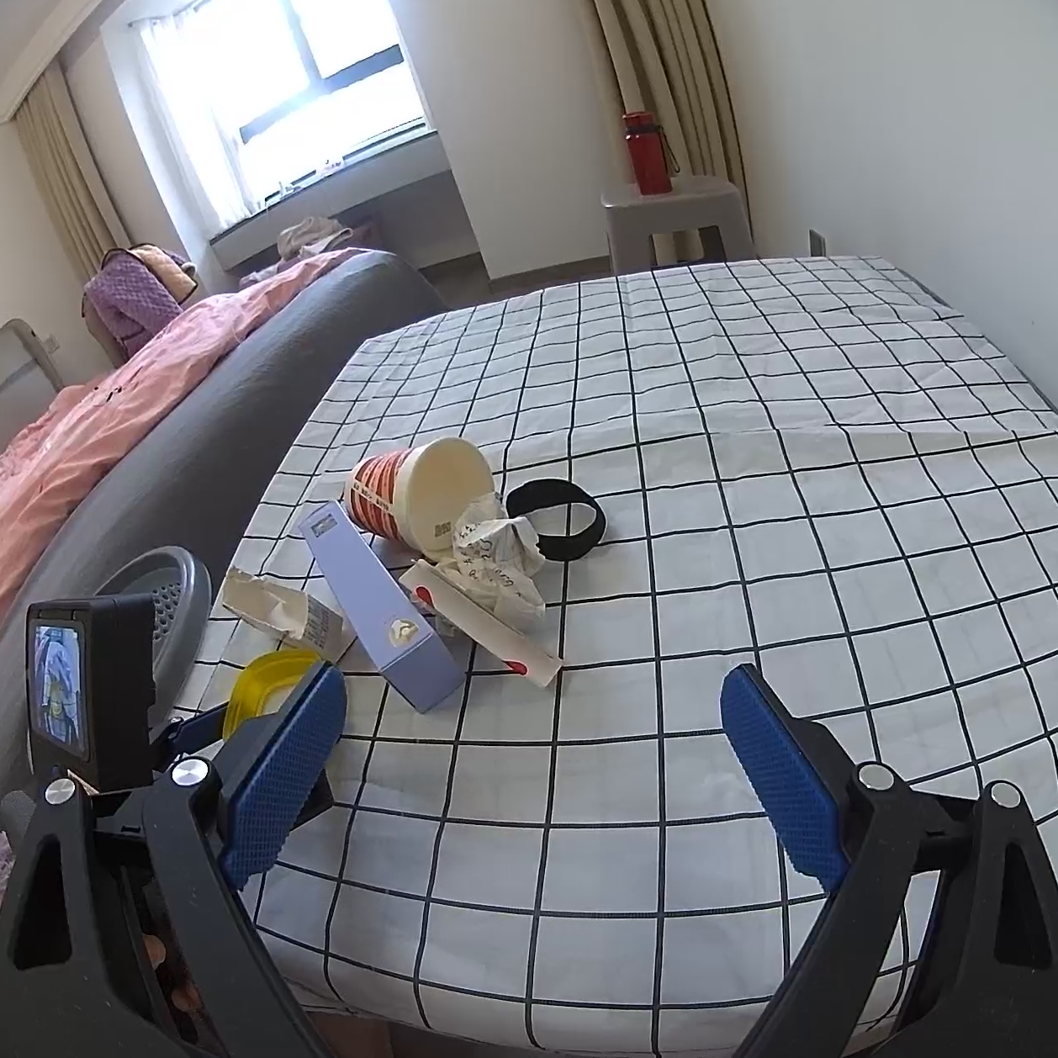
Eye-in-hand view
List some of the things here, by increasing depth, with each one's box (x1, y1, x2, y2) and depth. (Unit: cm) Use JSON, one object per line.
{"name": "purple cardboard box", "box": [299, 503, 465, 712], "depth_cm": 22.1}
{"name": "white red small box", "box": [399, 560, 563, 687], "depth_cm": 22.9}
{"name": "crumpled white plastic wrapper", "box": [436, 493, 546, 627], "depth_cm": 24.4}
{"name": "yellow tape roll", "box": [222, 649, 320, 739], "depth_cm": 26.9}
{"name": "paper cup", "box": [345, 437, 495, 557], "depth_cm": 27.1}
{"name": "black strap ring", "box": [505, 479, 606, 563], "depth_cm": 31.7}
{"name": "gray plastic basket", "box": [96, 547, 212, 726], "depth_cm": 41.7}
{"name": "red bottle", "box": [623, 111, 672, 195], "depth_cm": 79.1}
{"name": "gray plastic stool", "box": [601, 176, 756, 275], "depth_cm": 84.5}

